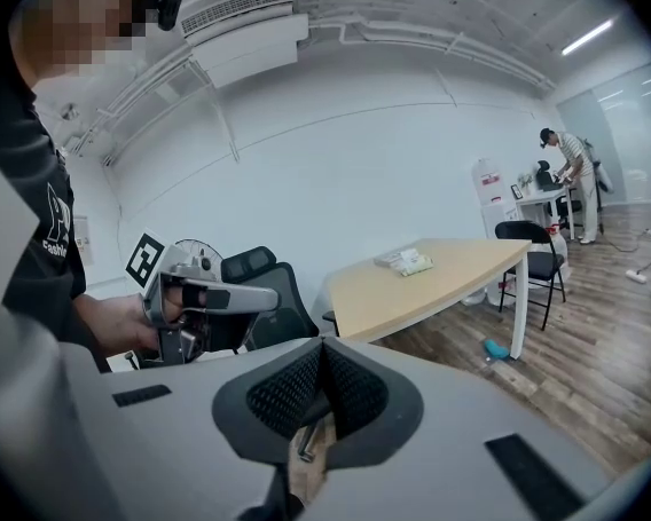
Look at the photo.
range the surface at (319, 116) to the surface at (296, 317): 181 centimetres.
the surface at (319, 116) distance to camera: 139 centimetres.
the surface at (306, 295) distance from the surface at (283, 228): 65 centimetres.
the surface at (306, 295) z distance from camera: 157 centimetres.
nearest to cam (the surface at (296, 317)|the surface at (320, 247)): The surface at (296, 317).
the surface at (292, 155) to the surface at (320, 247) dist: 90 centimetres.
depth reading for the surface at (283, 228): 149 centimetres.
